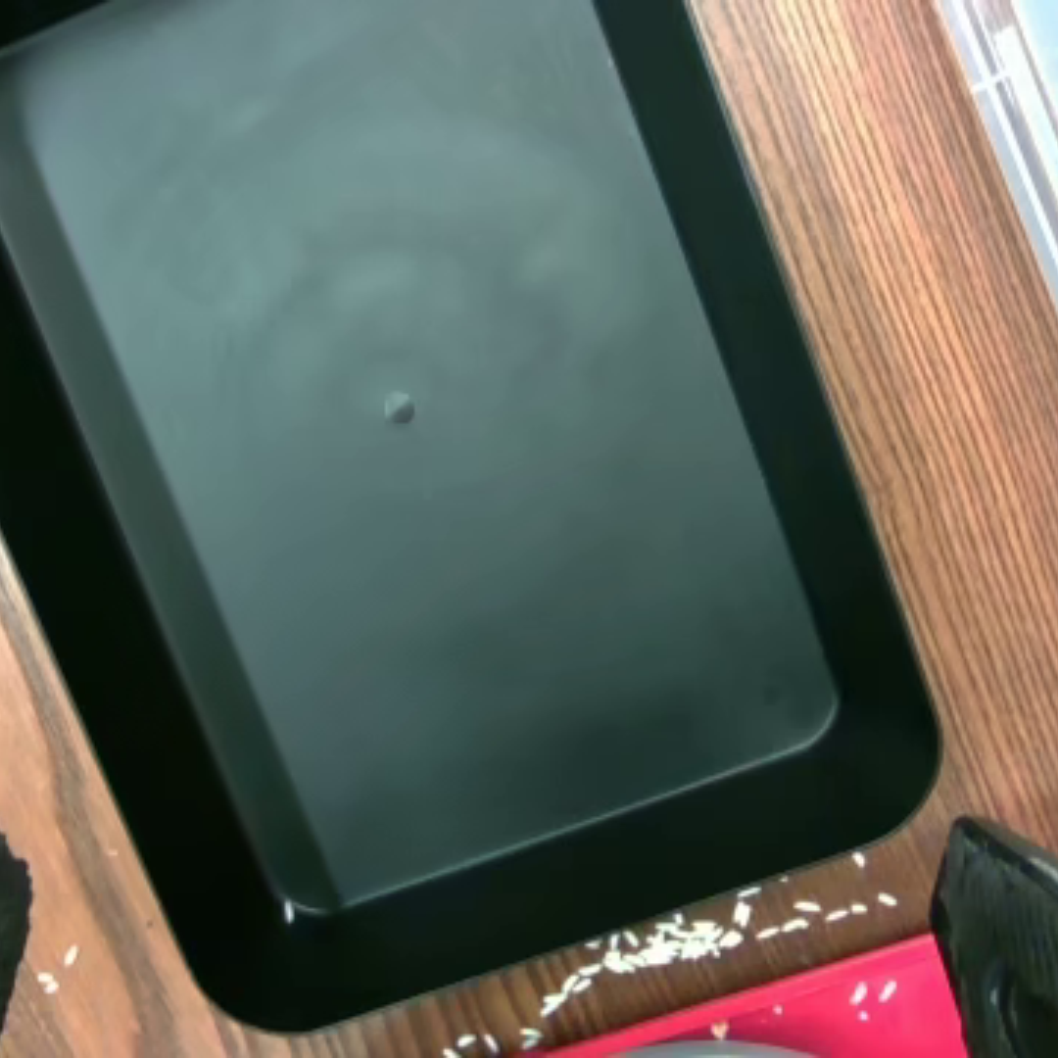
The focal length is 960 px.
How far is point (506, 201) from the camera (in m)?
0.249
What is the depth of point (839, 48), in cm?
24.3
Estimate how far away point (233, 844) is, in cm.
26.3
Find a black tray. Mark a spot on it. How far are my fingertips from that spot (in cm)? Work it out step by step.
Where the fingertips would meet: at (472, 868), depth ~ 9.5 cm
Black tray: at (333, 254), depth ~ 25.2 cm
Ahead = object depth - fingertip depth = 25.2 - 9.5 = 15.7 cm
Right of the fingertips ~ -3.8 cm
Down from the fingertips ~ -10.7 cm
Straight-line distance = sqrt(ahead**2 + right**2 + down**2) = sqrt(15.7**2 + (-3.8)**2 + (-10.7)**2) = 19.4 cm
